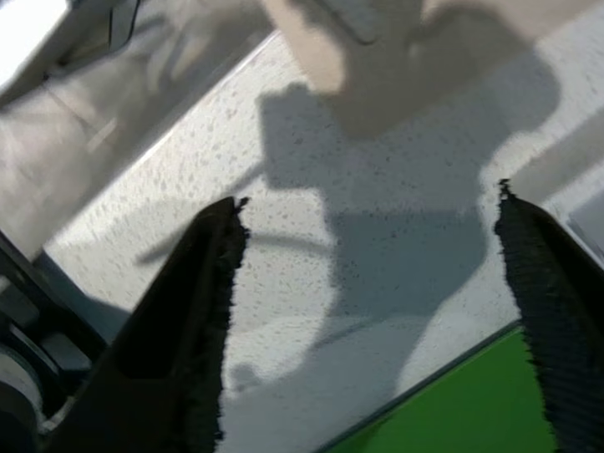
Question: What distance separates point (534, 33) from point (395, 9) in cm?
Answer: 8.1 centimetres

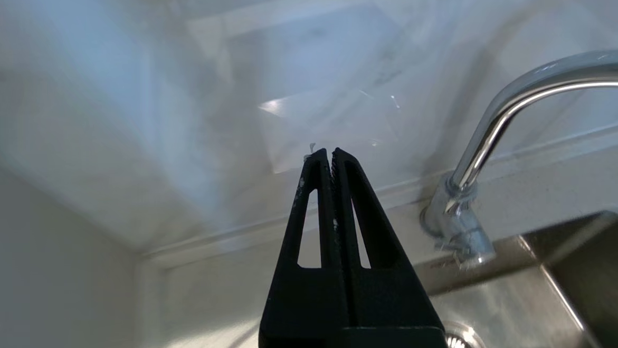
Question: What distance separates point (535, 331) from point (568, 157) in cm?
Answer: 31.0 centimetres

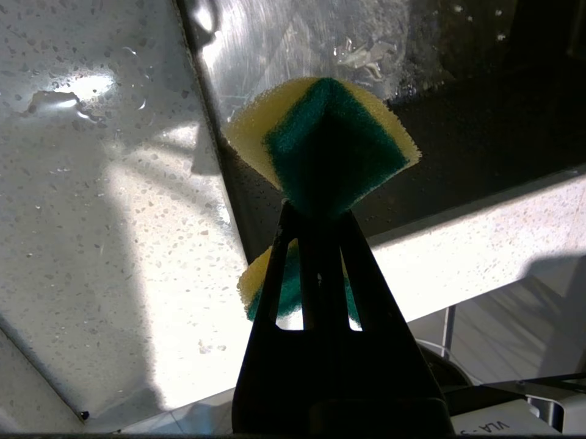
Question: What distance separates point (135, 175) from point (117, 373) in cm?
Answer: 15.6 centimetres

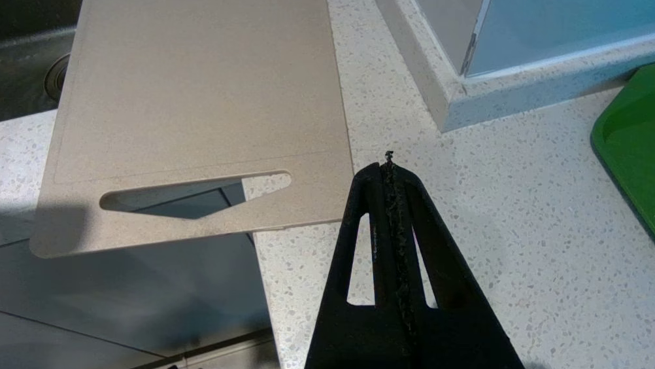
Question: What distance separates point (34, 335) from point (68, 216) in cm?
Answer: 43.0 centimetres

